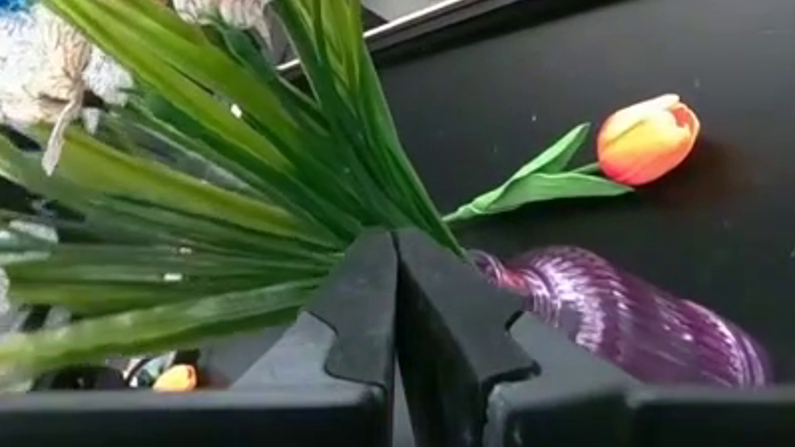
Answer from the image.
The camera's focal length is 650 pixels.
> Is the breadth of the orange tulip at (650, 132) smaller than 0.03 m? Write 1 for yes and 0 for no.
0
